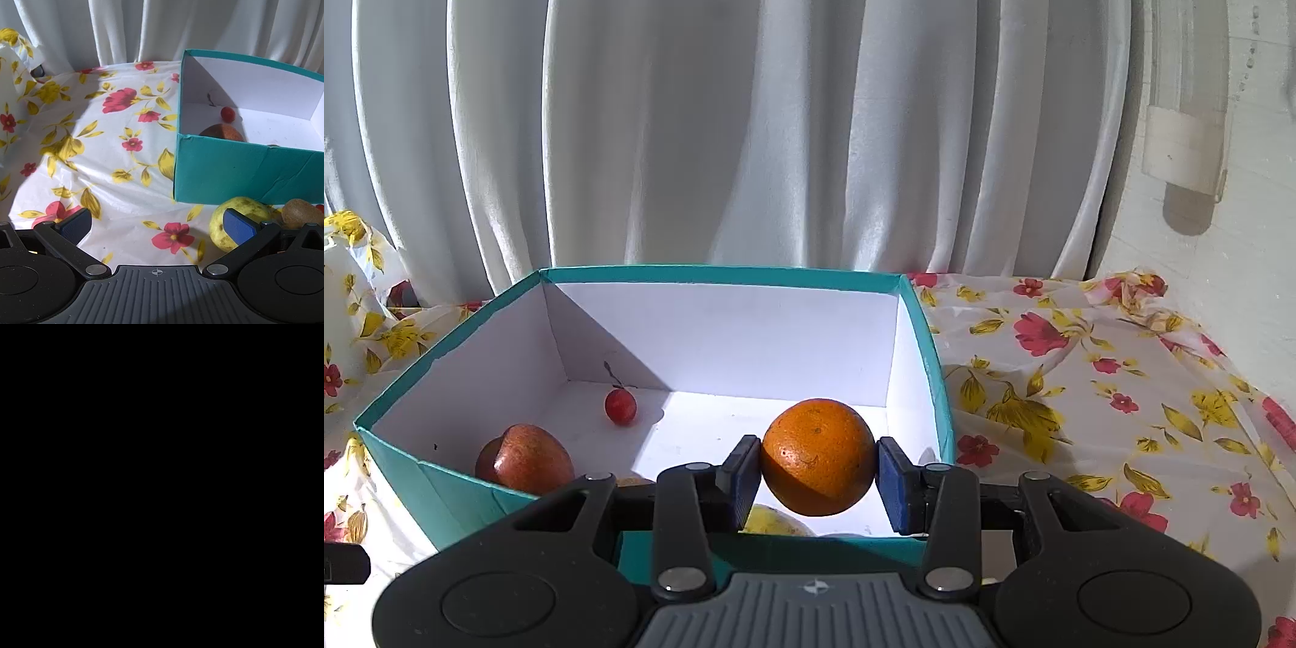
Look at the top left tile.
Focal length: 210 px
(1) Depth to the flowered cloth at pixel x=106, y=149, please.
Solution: Roughly 306 millimetres.
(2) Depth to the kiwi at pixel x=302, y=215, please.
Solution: Roughly 187 millimetres.
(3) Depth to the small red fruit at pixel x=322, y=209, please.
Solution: Roughly 204 millimetres.
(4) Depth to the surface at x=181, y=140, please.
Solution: Roughly 168 millimetres.
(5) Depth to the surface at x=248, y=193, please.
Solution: Roughly 214 millimetres.
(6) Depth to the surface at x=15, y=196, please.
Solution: Roughly 251 millimetres.
